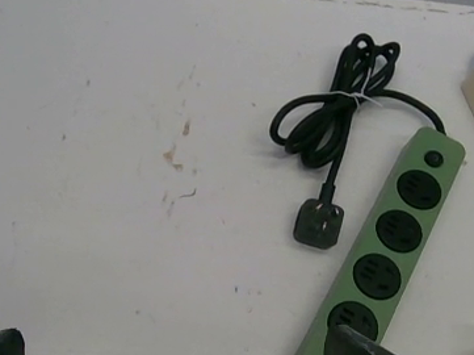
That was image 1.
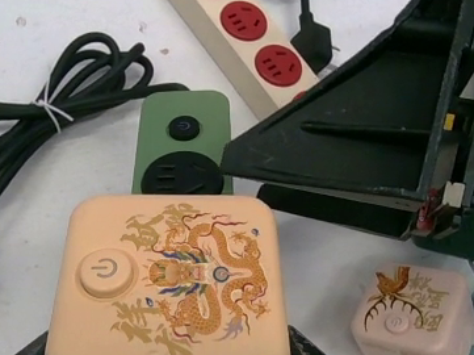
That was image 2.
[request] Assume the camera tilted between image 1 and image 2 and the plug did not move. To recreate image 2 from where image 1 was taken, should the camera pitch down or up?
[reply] Down.
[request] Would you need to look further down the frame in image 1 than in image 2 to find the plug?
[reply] Yes.
